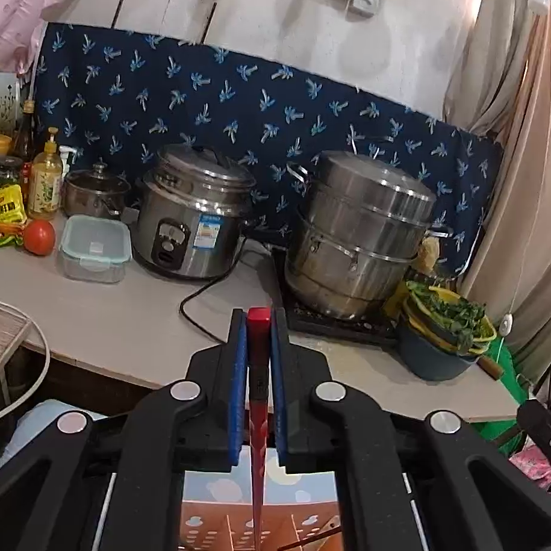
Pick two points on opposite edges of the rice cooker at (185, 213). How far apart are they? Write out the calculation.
True size ≈ 22.6 cm
Edge pixels: (140, 201), (241, 228)
Size in the image = √((241 − 140)² + (228 − 201)²) = 105 px
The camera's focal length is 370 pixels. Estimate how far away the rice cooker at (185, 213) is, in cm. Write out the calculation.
Distance = focal length × true size / size in the image = 370 × 22.6 / 105 = 79.6 cm
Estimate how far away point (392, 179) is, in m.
0.671
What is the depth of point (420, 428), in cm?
6.4
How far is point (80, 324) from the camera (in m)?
0.557
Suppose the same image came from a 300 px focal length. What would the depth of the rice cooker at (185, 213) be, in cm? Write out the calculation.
Distance = focal length × true size / size in the image = 300 × 22.6 / 105 = 64.6 cm
